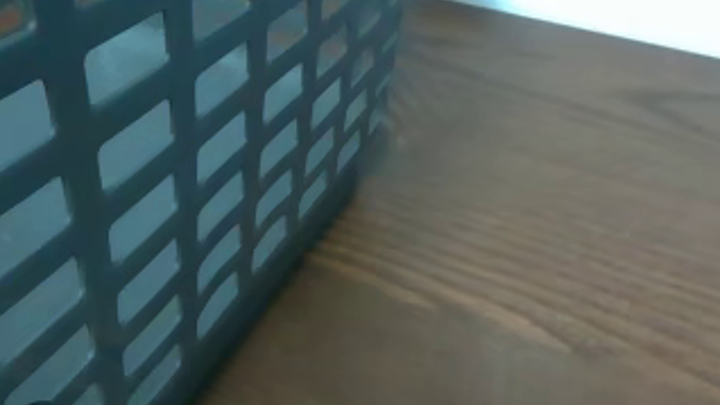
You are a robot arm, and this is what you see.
Operator: What's the range from the camera to the spot at pixel 331,236? (in millimeters)
Robot: Roughly 379 mm.
Operator: By what amount is the spot at pixel 562,39 deeper than the spot at pixel 526,297? (in millimeters)
Robot: Roughly 235 mm.
Operator: Depth reading at the spot at pixel 73,39? (in millimeters)
Robot: Roughly 146 mm.
Operator: Length of the straight line joining the spot at pixel 229,105 and the spot at pixel 562,39? (in millimeters)
Robot: Roughly 432 mm.
